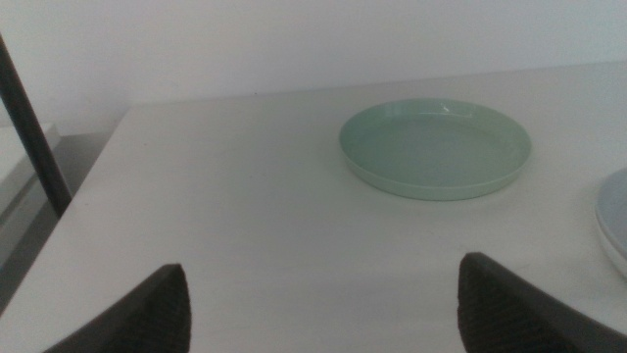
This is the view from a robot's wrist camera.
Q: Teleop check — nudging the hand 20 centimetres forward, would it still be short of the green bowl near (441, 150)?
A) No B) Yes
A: B)
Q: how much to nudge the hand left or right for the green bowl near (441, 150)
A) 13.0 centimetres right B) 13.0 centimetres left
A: A)
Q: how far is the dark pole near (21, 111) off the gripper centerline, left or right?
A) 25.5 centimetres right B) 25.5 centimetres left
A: B)
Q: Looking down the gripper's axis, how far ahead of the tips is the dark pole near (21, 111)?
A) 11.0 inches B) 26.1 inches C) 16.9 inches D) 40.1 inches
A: A)
